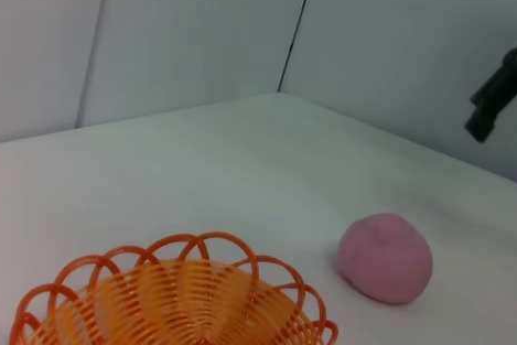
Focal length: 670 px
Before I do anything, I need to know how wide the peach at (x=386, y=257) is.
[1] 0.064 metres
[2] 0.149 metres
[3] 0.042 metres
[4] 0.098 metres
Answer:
1
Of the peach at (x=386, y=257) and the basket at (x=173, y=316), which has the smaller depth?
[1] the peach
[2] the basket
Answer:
2
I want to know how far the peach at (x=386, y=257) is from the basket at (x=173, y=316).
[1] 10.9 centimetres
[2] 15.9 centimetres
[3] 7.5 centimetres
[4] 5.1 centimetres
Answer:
2
